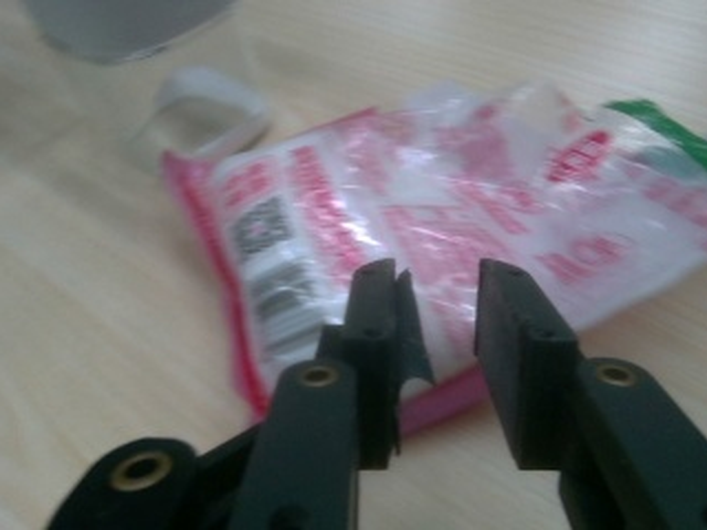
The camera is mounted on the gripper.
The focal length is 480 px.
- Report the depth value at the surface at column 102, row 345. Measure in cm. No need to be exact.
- 19 centimetres
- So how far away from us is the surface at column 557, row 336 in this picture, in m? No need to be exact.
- 0.07 metres
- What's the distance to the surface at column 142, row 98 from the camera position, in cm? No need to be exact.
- 22 centimetres
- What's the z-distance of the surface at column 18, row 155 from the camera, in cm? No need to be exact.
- 28 centimetres
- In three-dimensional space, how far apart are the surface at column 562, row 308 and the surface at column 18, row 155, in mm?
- 289 millimetres
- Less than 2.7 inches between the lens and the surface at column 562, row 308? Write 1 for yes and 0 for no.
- 0
